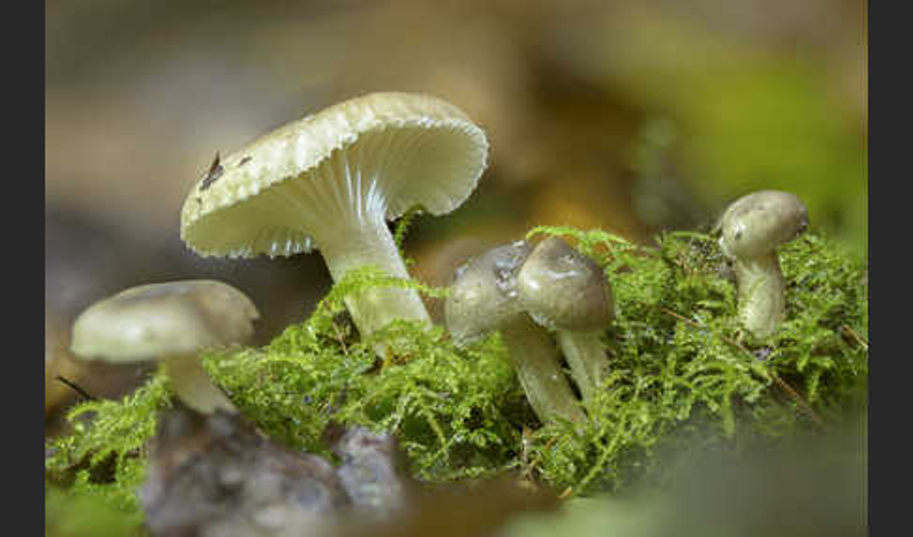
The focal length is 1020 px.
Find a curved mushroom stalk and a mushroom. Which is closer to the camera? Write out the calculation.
Curved mushroom stalk: at (515, 325), depth ≈ 12.3 cm
Mushroom: at (342, 190), depth ≈ 14.9 cm
Comparison: 12.3 < 14.9
Closer to the camera: curved mushroom stalk
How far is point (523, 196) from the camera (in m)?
0.193
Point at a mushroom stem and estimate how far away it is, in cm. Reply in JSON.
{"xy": [386, 261], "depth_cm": 15.5}
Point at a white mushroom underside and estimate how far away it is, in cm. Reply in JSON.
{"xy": [339, 194], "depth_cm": 14.8}
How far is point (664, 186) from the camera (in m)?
0.191
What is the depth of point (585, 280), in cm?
11.4
